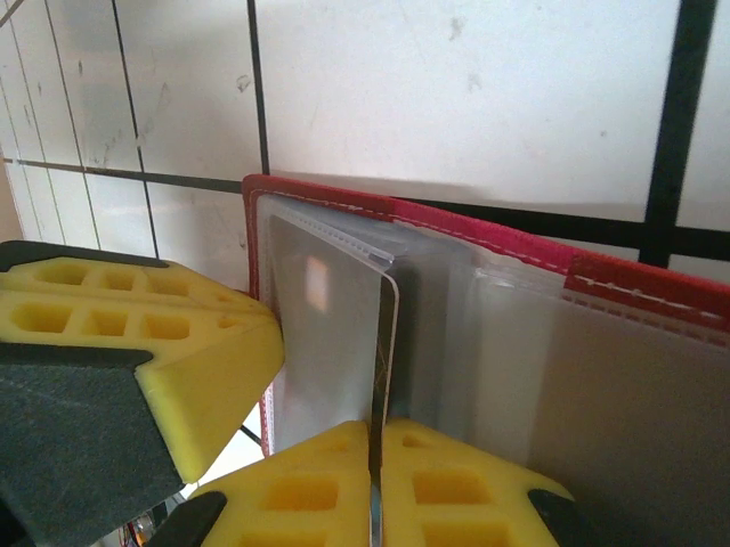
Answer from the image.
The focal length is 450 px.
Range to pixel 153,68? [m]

0.17 metres.

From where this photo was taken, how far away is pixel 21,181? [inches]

17 inches.

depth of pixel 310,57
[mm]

106 millimetres.

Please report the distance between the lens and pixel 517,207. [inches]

3 inches.

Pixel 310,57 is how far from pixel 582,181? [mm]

70 millimetres.

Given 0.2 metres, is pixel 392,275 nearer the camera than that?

Yes.

